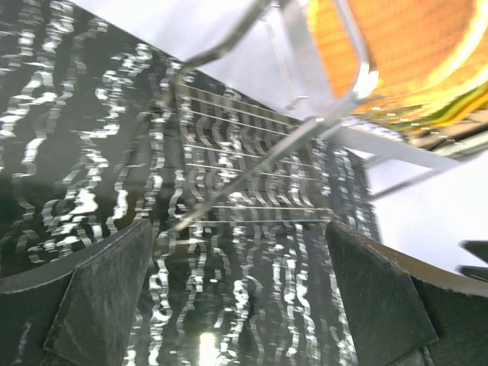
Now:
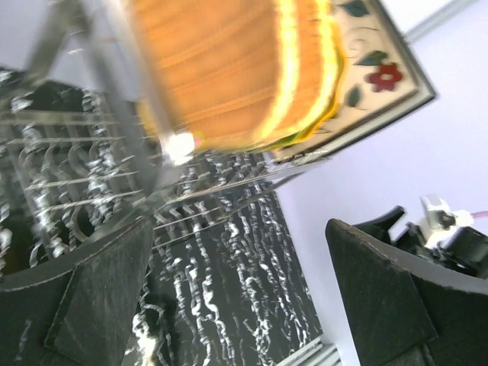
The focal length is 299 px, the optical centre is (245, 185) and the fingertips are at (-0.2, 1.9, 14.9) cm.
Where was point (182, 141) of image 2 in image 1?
[371, 78]
